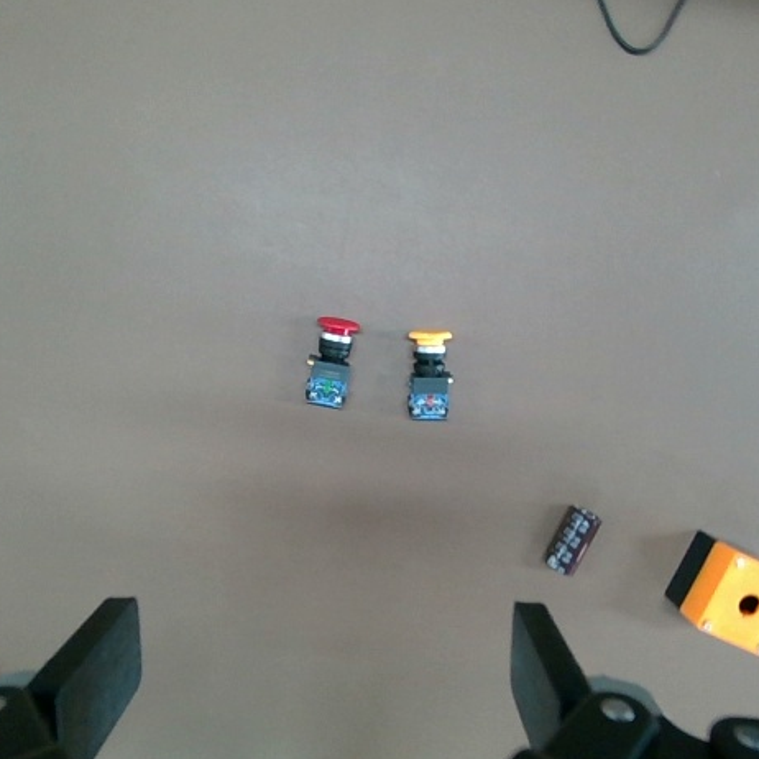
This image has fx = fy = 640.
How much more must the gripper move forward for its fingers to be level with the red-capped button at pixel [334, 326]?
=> 15.8 in
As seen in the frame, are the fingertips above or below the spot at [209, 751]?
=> above
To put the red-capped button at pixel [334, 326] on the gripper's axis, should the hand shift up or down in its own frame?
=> up
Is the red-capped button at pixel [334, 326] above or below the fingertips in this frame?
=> above
